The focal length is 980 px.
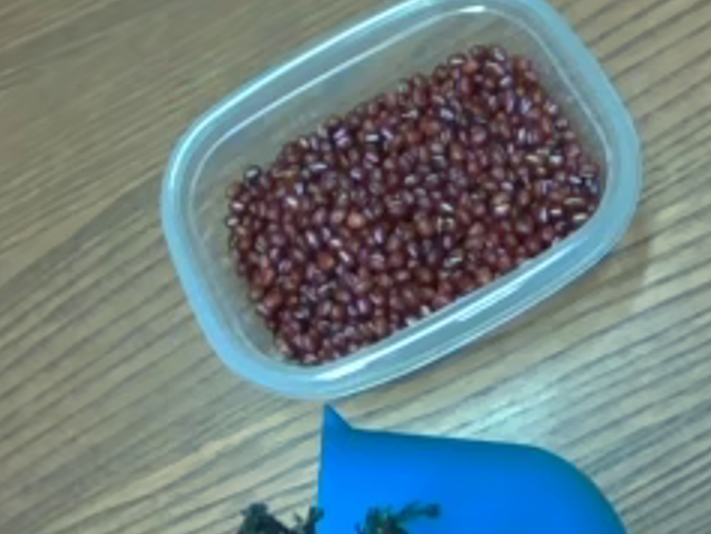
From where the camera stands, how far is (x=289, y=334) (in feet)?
1.163

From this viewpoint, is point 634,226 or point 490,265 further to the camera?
point 634,226

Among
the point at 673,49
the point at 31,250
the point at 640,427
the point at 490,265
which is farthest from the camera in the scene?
the point at 31,250

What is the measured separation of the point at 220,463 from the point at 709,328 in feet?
0.651

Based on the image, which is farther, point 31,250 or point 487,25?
point 31,250

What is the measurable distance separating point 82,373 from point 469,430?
0.168 m

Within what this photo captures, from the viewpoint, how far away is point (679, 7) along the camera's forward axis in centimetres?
40.1

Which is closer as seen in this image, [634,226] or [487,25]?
[487,25]

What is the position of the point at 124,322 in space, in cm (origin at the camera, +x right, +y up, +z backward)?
(-10.0, -2.4, -42.3)

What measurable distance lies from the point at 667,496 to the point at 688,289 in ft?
0.254

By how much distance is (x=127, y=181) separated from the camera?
440 mm

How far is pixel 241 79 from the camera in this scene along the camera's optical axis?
1.442ft

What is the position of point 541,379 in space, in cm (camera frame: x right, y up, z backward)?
(7.1, -4.3, -37.8)

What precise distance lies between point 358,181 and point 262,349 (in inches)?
2.84

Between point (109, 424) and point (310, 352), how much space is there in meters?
0.114

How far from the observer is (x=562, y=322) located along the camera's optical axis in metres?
0.381

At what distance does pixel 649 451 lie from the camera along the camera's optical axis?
36.3 centimetres

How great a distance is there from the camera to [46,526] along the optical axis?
0.407 meters

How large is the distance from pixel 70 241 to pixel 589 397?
23.5cm

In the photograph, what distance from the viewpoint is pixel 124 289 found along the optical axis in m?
0.427

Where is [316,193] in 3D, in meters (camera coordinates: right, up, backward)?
(-0.015, 0.028, -0.368)

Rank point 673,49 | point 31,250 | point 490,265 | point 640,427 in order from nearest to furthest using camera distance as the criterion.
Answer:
1. point 490,265
2. point 640,427
3. point 673,49
4. point 31,250

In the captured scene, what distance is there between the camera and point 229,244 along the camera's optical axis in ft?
1.222
